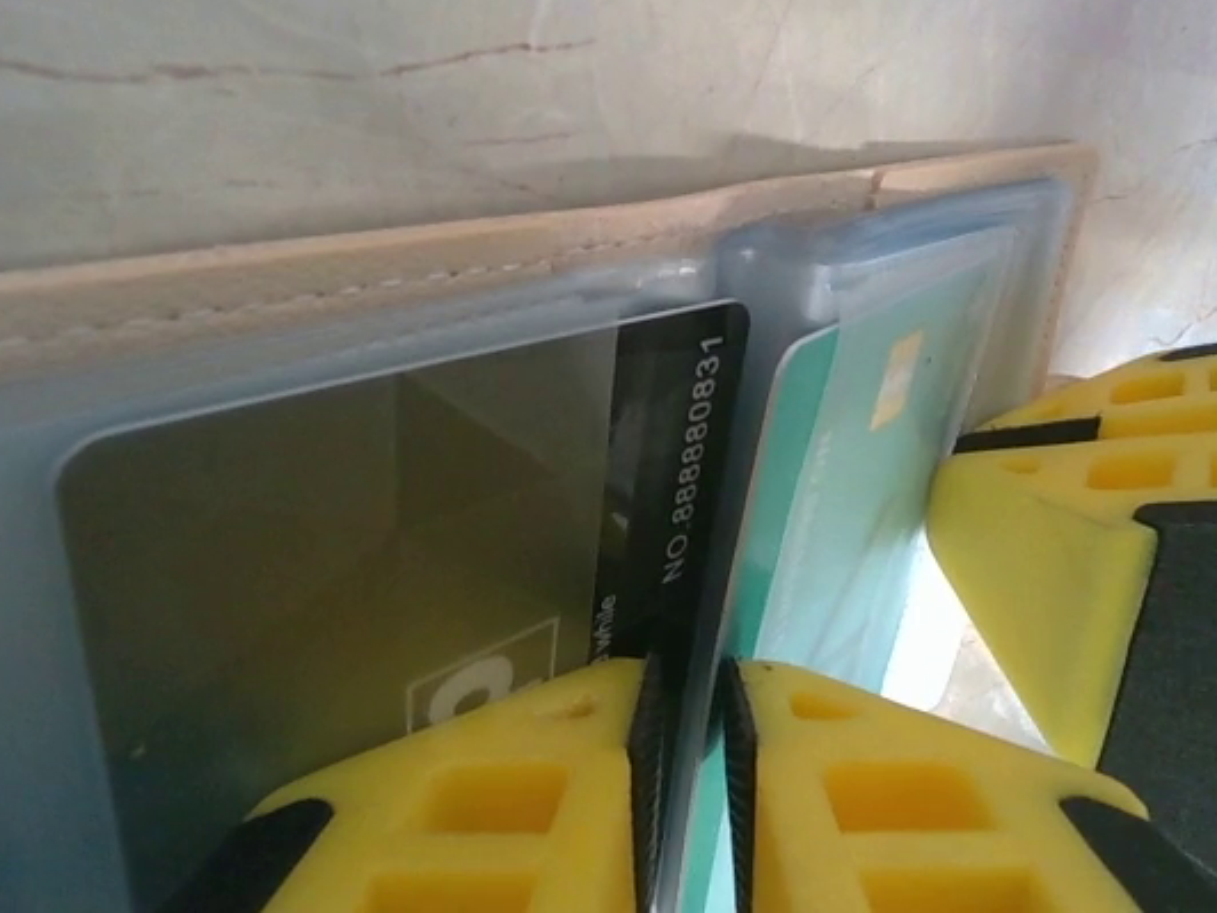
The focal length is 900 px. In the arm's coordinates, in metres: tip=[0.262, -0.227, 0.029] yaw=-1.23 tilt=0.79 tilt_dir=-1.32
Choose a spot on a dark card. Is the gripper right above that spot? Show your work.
Dark card: at (358, 548)
Spot straight below the gripper: (686, 700)
Offset right in the image ~ -0.027 m
Offset up in the image ~ 0.035 m
Image right, in the arm's axes = (cos(yaw), sin(yaw)) = (cos(-1.23), sin(-1.23)) = (0.334, -0.942)
Image up, in the arm's axes = (-sin(yaw), cos(yaw)) = (0.942, 0.334)
Move = offset right * image right + offset up * image up = -0.027 * (0.334, -0.942) + 0.035 * (0.942, 0.334) = (0.024, 0.037) m
Target = tip + move = (0.262, -0.227) + (0.024, 0.037) = (0.286, -0.190) m
Length of the move = sqrt(0.024**2 + 0.037**2) = 0.044 m
Lined up (within 0.02 m)? 0.044 >= 0.02, so no
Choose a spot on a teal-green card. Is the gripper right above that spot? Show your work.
Teal-green card: at (847, 479)
Spot straight below the gripper: (686, 700)
Offset right in the image ~ 0.025 m
Offset up in the image ~ 0.016 m
Image right, in the arm's axes = (cos(yaw), sin(yaw)) = (cos(-1.23), sin(-1.23)) = (0.334, -0.942)
Image up, in the arm's axes = (-sin(yaw), cos(yaw)) = (0.942, 0.334)
Move = offset right * image right + offset up * image up = 0.025 * (0.334, -0.942) + 0.016 * (0.942, 0.334) = (0.023, -0.018) m
Target = tip + move = (0.262, -0.227) + (0.023, -0.018) = (0.285, -0.245) m
Length of the move = sqrt(0.023**2 + (-0.018)**2) = 0.029 m
Lined up (within 0.02 m)? 0.029 >= 0.02, so no
